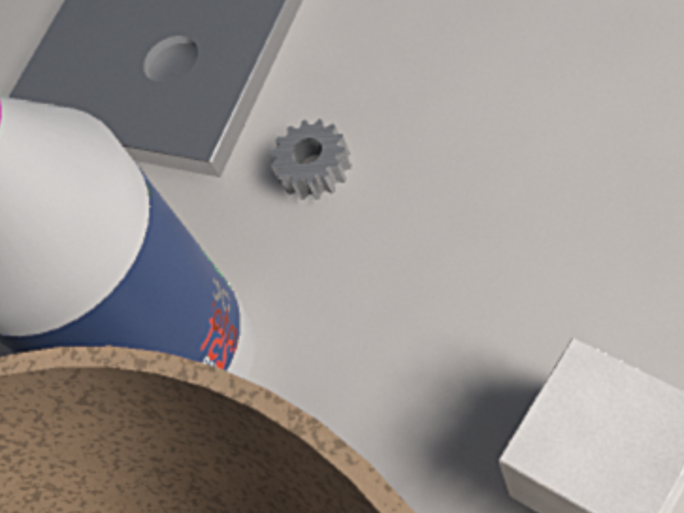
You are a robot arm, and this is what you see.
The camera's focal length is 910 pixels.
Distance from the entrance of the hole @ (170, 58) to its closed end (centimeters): 0.4
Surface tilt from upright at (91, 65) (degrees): 90
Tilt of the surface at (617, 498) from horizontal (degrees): 0
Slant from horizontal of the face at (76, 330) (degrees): 90
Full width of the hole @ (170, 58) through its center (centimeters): 2.3
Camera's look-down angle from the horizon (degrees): 59
